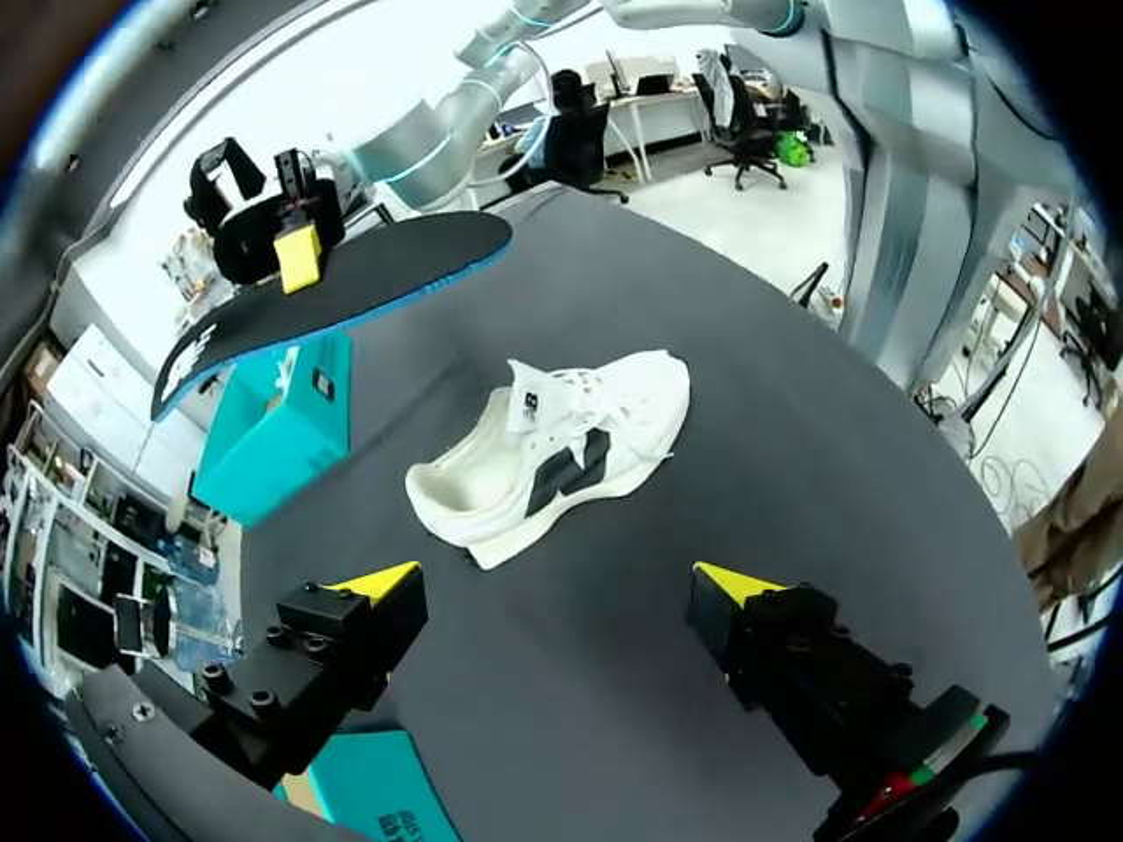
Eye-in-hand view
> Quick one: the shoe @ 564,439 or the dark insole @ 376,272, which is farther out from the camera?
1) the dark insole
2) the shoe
2)
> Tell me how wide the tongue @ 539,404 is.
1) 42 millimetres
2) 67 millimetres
1)
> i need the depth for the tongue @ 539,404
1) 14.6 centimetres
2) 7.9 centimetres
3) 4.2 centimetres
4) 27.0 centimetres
4)
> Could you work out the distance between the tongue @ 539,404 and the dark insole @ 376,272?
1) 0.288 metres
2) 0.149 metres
2)
